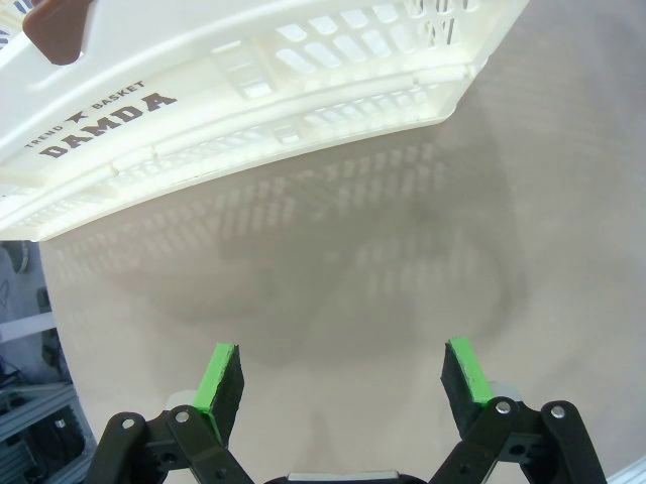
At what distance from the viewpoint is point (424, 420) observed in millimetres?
246

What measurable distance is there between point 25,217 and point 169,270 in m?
0.117

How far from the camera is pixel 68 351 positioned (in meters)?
0.276

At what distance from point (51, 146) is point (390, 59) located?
156 millimetres

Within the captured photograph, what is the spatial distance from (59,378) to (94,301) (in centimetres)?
146.8

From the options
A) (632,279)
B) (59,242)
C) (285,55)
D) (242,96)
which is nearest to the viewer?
(285,55)

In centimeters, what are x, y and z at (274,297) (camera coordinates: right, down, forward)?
(-3.3, 3.4, 25.5)

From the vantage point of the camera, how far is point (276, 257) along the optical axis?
0.833ft

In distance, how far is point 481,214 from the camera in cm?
23.9

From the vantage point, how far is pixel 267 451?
25.9 cm

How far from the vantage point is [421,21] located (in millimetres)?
110

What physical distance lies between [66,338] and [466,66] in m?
0.372

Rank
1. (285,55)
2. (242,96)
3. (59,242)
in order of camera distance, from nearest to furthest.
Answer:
(285,55) → (242,96) → (59,242)

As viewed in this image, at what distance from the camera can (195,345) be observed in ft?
0.859

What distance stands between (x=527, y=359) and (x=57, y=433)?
1.459 meters

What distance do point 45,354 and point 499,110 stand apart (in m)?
1.795

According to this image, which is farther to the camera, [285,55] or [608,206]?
[608,206]

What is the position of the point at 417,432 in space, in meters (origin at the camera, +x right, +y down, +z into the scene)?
(0.072, 0.138, 0.247)

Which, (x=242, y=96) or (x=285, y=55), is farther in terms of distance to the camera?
(x=242, y=96)

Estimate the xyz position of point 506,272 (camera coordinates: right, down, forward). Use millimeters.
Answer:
(131, 17, 238)

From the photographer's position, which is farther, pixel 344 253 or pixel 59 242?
pixel 59 242

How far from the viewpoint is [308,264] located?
0.252 m

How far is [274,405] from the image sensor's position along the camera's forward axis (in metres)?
0.257
